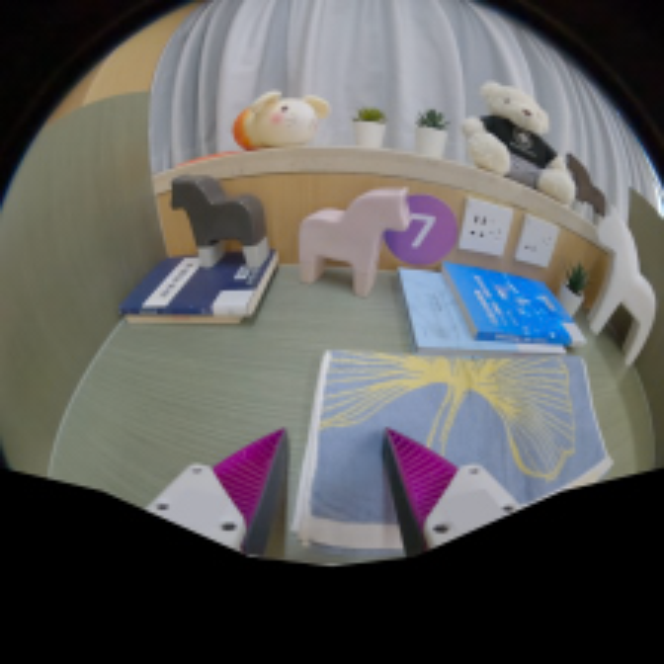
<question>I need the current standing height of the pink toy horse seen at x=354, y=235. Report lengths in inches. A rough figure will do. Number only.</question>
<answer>6</answer>
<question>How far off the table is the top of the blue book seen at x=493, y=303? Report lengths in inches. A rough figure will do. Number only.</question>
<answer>1</answer>
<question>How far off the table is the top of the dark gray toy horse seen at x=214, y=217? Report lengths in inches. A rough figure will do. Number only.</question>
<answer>7</answer>
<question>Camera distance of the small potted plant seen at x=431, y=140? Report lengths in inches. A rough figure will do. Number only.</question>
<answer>13</answer>
